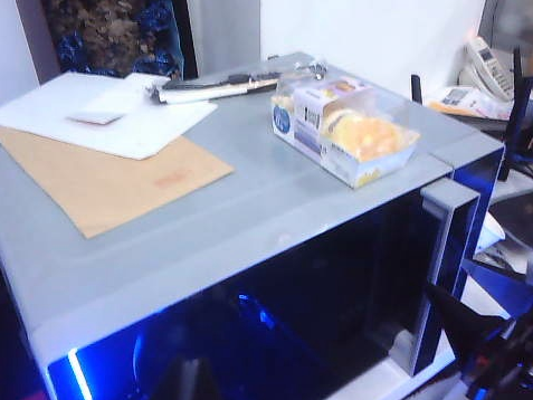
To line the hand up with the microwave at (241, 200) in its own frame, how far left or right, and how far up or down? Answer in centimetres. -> The gripper should go 0.8 cm right and 15.5 cm down.
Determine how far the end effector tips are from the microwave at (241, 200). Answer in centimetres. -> Something like 33.2 cm.
